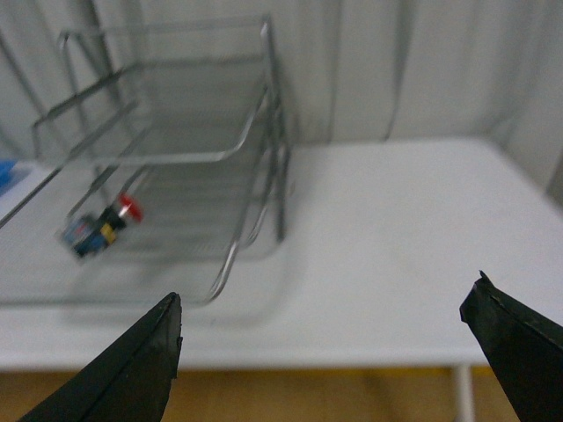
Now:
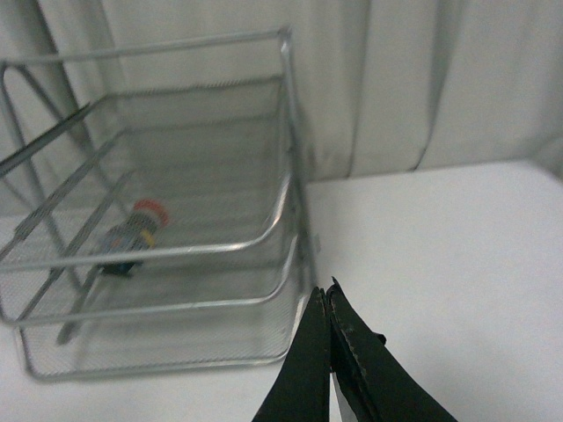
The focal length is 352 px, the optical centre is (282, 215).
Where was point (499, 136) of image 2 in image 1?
[455, 114]
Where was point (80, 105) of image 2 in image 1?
[115, 70]
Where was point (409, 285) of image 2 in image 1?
[355, 218]
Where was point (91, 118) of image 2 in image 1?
[123, 80]
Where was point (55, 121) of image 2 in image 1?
[98, 79]
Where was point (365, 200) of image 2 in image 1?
[338, 160]
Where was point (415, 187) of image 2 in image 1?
[381, 153]
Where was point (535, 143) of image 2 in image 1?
[486, 122]
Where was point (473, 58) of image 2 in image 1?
[429, 46]
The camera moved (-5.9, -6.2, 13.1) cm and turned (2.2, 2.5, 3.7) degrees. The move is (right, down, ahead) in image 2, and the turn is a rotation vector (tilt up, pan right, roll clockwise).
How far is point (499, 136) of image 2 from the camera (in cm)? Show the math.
In image 1: (455, 114)
Lens distortion: small
Without the rotation = (455, 114) rotated by (-2.2, -2.5, -3.7) degrees = (428, 120)
Shift in x = 428 − 499 = -71 px
Pixels from centre = 428 − 282 = 146 px
Depth = (focal length × move right − pixels from centre × move ahead) / shift = (352 × (-5.9) − 146 × 13.1) / (-71) = (-2076.8 − 1912.6) / (-71) = -3989.4 / (-71) = 56.2 cm
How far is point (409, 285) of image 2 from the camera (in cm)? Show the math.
In image 1: (355, 218)
Lens distortion: small
Without the rotation = (355, 218) rotated by (-2.2, -2.5, -3.7) degrees = (340, 227)
Shift in x = 340 − 409 = -69 px
Pixels from centre = 340 − 282 = 58 px
Depth = (focal length × move right − pixels from centre × move ahead) / shift = (352 × (-5.9) − 58 × 13.1) / (-69) = (-2076.8 − 759.8) / (-69) = -2836.6 / (-69) = 41.1 cm
